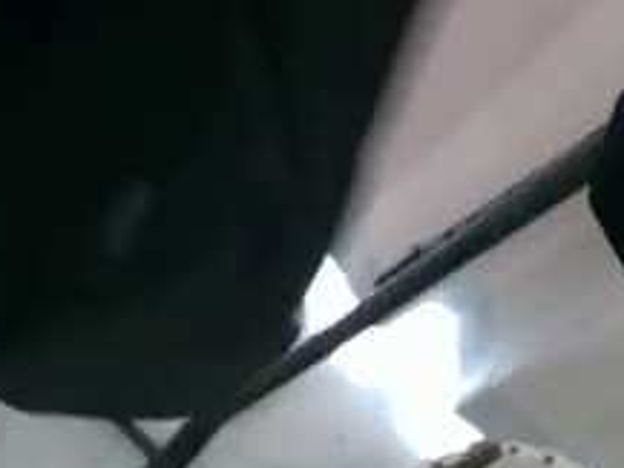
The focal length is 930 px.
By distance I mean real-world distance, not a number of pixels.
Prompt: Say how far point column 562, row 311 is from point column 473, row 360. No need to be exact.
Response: About 13 cm

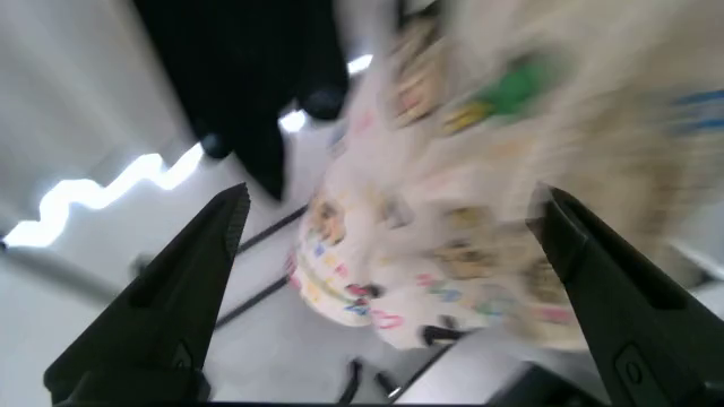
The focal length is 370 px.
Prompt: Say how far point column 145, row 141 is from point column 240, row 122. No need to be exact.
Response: About 60 cm

